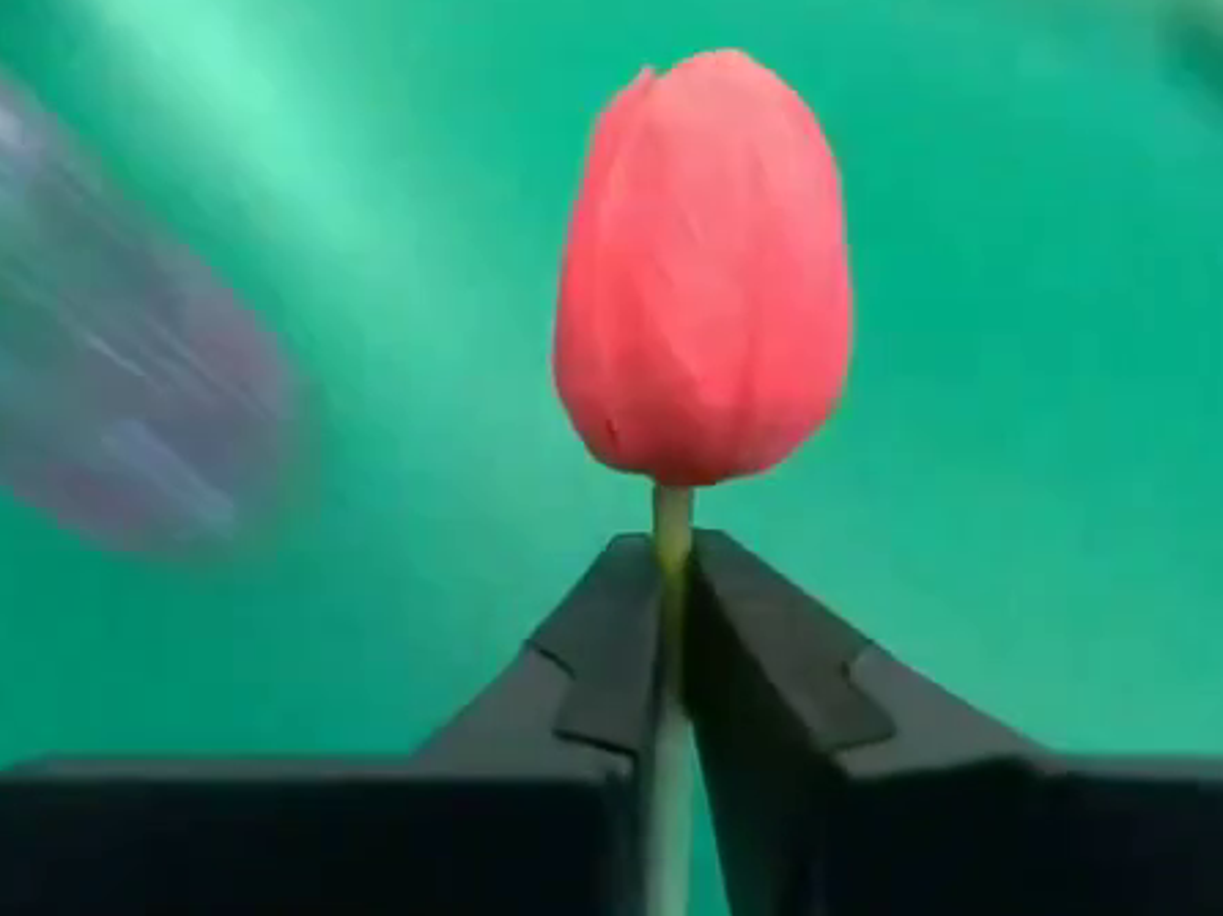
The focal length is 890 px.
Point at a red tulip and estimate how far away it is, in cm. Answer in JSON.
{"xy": [703, 333], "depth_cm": 9.0}
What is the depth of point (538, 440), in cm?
22.6
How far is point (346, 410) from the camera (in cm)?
24.0
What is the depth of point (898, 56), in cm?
26.1
